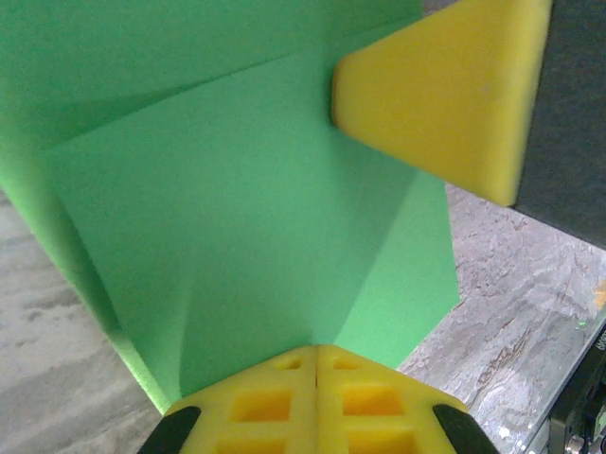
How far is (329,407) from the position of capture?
0.207ft

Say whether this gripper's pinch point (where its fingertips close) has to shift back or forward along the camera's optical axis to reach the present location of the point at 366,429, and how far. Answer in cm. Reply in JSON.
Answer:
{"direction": "back", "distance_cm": 3.5}

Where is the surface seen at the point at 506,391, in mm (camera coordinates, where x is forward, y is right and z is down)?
(188, 101, 84)

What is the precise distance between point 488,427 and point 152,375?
180mm

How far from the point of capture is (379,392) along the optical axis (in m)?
0.071

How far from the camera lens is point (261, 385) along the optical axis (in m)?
0.072

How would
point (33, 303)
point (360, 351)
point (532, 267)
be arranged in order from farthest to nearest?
point (532, 267)
point (360, 351)
point (33, 303)

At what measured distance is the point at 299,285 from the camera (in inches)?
3.33

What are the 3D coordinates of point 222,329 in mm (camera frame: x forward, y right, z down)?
(74, -17, 20)

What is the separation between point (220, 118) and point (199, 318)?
37 mm

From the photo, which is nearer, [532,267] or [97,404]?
[97,404]

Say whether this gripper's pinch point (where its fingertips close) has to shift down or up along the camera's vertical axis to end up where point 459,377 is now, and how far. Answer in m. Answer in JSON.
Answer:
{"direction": "down", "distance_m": 0.026}

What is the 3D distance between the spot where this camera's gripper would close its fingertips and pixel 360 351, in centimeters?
1.6

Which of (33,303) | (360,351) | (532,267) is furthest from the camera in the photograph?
(532,267)

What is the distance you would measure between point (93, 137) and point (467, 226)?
0.384ft

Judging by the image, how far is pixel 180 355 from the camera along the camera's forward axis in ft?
0.228

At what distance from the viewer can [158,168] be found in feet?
0.200

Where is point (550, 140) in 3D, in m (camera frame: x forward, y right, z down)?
(0.055, 0.036, -0.013)

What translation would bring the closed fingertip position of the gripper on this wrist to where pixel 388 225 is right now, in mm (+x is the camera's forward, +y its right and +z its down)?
(6, 20, -36)

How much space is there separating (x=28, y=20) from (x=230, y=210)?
1.55 inches

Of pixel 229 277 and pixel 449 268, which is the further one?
pixel 449 268

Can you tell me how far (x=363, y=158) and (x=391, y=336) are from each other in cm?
5.4

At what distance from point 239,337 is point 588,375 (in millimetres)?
308

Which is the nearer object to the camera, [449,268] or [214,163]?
[214,163]

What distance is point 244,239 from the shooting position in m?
0.074

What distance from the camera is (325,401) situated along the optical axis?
65 millimetres

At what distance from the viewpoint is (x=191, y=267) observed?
68 mm
